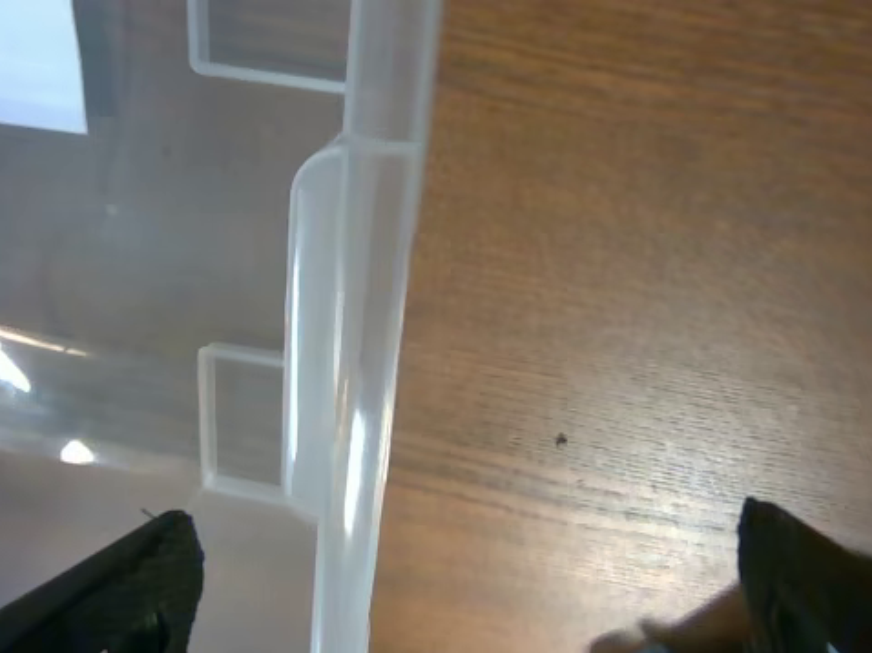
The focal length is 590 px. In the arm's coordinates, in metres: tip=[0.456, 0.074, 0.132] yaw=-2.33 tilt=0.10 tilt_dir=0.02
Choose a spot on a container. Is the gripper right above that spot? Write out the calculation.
Container: pixel (135, 272)
Where the gripper would land: (473, 290)
Gap right in the picture ≈ -0.134 m
Gap up in the picture ≈ 0.003 m
Picture right, in the arm's axes = (cos(yaw), sin(yaw)) = (cos(-2.33), sin(-2.33)) = (-0.688, -0.725)
Picture up, in the arm's axes = (-sin(yaw), cos(yaw)) = (0.725, -0.688)
Move = gap right · picture right + gap up · picture up = -0.134 · (-0.688, -0.725) + 0.003 · (0.725, -0.688) = (0.094, 0.095) m
Target = tip + move = (0.456, 0.074) + (0.094, 0.095) = (0.550, 0.169) m
Distance to move = √(0.094² + 0.095²) = 0.134 m
Lined up (within 0.02 m)? 0.134 ≥ 0.02, so no
